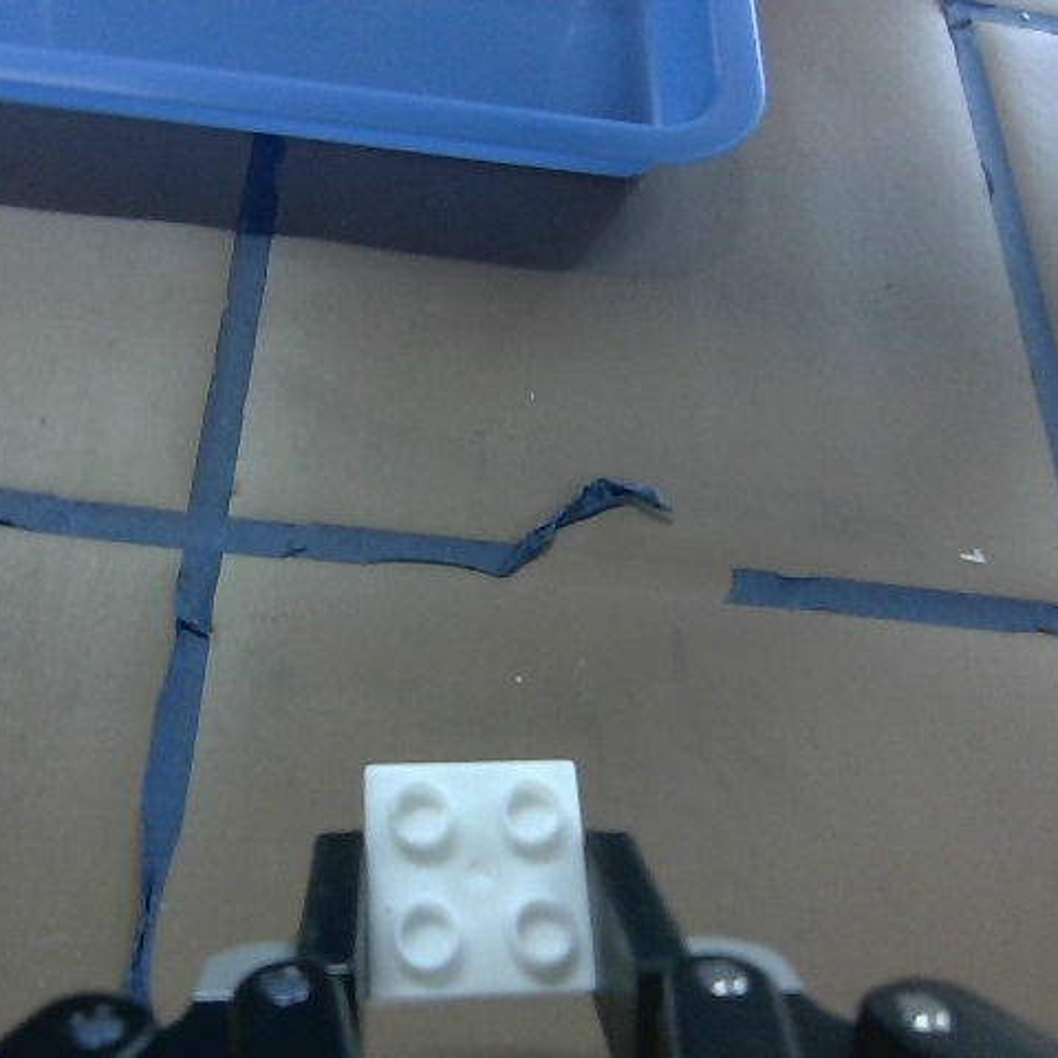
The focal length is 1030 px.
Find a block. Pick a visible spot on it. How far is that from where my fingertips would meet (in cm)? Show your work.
Where the fingertips would meet: pixel (474, 898), depth ≈ 16.0 cm
Block: pixel (474, 854), depth ≈ 15.0 cm
Forward = object depth - fingertip depth = 15.0 - 16.0 = -1.0 cm
Right of the fingertips ≈ -0.1 cm
Down from the fingertips ≈ -1.0 cm
Total distance = √(forward² + right² + down²) = √((-1.0)² + (-0.1)² + (-1.0)²) = 1.4 cm
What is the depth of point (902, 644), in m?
0.264
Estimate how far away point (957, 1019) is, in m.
0.101
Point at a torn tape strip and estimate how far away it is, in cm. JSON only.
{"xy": [754, 585], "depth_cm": 26.7}
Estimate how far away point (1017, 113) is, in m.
0.357
